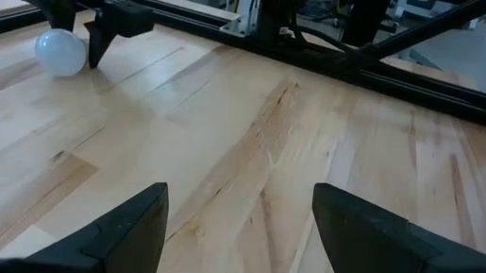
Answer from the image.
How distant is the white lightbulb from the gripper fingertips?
Around 352 millimeters
